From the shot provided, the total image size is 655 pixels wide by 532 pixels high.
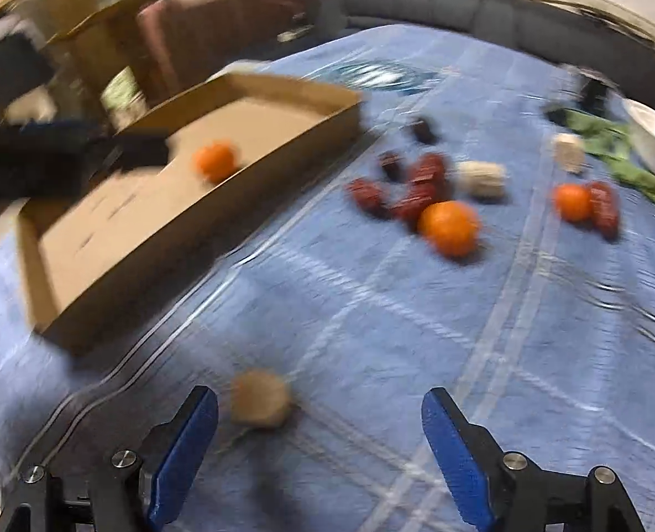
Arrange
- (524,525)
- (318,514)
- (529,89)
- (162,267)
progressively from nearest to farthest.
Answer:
(524,525) < (318,514) < (162,267) < (529,89)

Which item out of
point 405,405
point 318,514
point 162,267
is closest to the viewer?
point 318,514

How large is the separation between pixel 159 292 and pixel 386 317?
0.453 ft

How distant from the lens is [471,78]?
1.256 feet

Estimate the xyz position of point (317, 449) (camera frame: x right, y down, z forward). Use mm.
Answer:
(-4, 79, 132)

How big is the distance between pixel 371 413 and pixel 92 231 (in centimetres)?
26.1

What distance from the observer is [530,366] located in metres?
0.145

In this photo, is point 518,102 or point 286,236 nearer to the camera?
point 286,236

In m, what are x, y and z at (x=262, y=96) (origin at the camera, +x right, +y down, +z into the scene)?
(-0.072, -0.196, 0.351)

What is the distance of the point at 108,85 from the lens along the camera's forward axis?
0.812 meters

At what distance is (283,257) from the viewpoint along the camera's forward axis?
0.204 meters

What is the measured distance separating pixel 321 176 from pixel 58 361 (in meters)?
0.228

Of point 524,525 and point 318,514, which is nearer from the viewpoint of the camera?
point 524,525

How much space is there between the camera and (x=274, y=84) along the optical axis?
32.7 centimetres

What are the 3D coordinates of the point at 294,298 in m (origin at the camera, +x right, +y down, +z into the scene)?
(-0.018, 0.018, 0.184)

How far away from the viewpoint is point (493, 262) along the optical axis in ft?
0.617

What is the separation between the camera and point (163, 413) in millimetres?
145

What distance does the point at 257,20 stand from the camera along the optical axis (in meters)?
1.291

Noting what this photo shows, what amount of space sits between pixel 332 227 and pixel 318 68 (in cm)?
32.5

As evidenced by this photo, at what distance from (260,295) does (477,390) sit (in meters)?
0.125

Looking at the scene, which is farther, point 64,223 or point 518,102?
point 518,102

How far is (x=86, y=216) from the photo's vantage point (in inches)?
10.13

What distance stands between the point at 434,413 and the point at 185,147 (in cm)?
32.0
